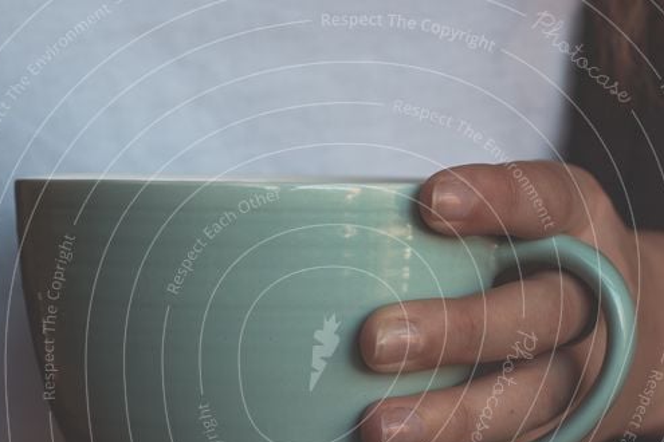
The mint green ceramic mug has a depth from the camera of 401 millimeters.
